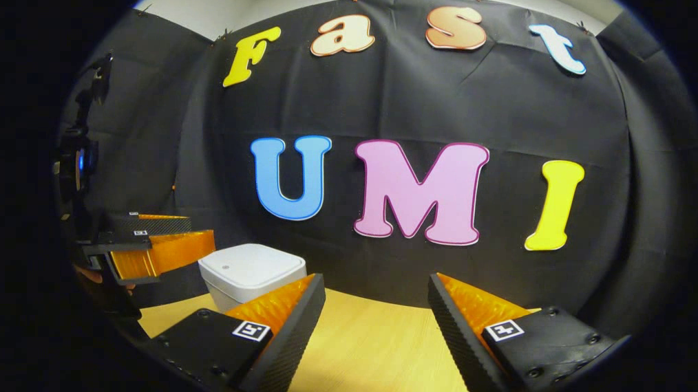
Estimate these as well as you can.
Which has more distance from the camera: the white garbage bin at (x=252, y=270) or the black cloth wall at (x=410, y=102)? black cloth wall
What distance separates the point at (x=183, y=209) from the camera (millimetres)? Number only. 993
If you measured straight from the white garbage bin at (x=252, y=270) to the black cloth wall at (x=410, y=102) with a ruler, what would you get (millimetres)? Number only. 671
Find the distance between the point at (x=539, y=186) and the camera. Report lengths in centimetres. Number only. 45.4
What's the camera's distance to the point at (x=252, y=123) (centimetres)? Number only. 87.4
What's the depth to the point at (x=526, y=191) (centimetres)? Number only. 47.7
